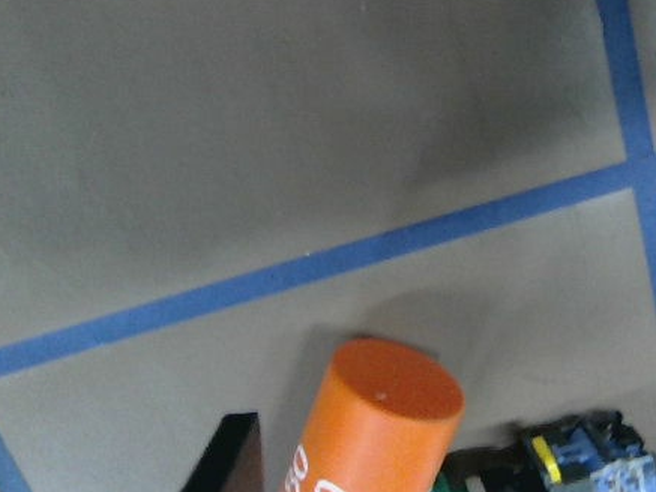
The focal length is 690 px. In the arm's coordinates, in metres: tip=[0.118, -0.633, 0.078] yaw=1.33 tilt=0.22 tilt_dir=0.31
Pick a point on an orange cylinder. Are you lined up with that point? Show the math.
Orange cylinder: at (389, 408)
Where the gripper would land: (429, 273)
Offset right in the picture: about -0.018 m
Offset up in the picture: about -0.023 m
Picture right, in the arm's axes = (cos(yaw), sin(yaw)) = (cos(1.33), sin(1.33)) = (0.238, 0.971)
Picture up, in the arm's axes = (-sin(yaw), cos(yaw)) = (-0.971, 0.238)
Move = offset right * picture right + offset up * picture up = -0.018 * (0.238, 0.971) + (-0.023) * (-0.971, 0.238) = (0.018, -0.023) m
Target = tip + move = (0.118, -0.633) + (0.018, -0.023) = (0.136, -0.656) m
Length of the move = sqrt(0.018^2 + (-0.023)^2) = 0.029 m
Lined up (within 0.02 m)? 0.029 >= 0.02, so no
